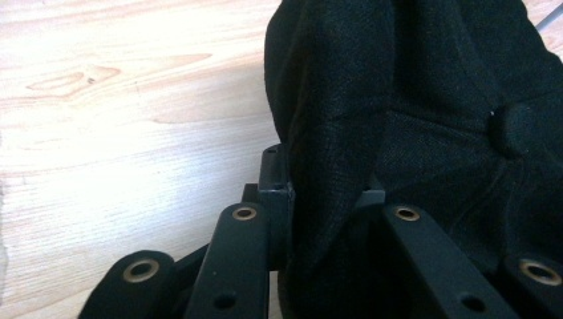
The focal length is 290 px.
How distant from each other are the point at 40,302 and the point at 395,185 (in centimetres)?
19.6

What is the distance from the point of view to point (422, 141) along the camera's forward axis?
12.6 cm

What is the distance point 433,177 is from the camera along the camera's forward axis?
0.123 m

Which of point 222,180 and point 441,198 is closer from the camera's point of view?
point 441,198

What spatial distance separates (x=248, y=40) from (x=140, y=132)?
0.400 ft

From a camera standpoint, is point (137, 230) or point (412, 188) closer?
point (412, 188)

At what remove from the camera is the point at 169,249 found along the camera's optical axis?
7.04 inches

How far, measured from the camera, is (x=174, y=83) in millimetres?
225

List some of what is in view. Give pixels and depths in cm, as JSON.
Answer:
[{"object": "cap", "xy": [412, 120], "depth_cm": 12.9}]

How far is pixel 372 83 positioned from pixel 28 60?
0.838 ft

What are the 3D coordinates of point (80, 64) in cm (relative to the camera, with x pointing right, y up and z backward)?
(-15.3, 7.3, -21.8)

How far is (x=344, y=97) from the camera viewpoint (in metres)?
0.079

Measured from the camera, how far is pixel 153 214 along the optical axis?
0.185 meters

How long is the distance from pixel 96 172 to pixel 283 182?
0.531 feet

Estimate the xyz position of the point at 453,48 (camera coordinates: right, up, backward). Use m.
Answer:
(0.079, 0.051, -0.132)

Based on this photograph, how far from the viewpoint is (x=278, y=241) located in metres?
0.083

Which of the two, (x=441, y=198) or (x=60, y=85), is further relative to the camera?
(x=60, y=85)

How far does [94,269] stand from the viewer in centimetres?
16.8
